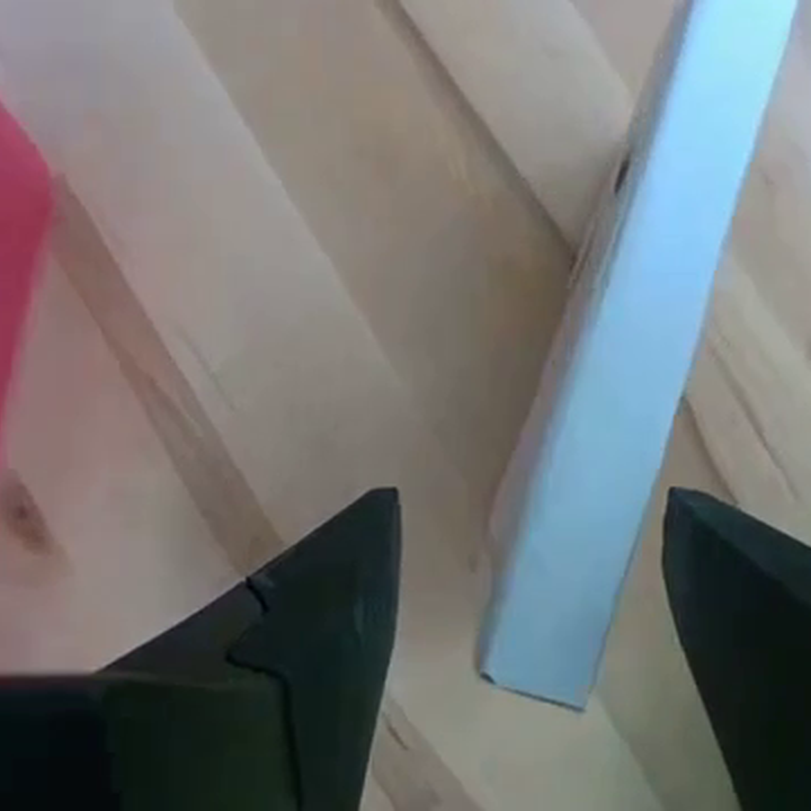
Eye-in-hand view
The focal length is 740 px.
The distance from the fingertips to the pale stick at pixel (627, 370) is 2.9 centimetres.
